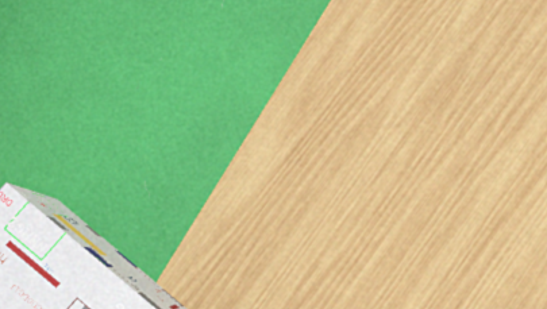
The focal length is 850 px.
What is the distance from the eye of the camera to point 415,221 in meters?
0.464

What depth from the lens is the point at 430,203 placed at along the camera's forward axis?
1.528 feet

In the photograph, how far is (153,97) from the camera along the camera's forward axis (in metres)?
0.473

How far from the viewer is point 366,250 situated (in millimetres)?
462

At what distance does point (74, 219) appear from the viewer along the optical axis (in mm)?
444

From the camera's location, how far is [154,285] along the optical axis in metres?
0.444
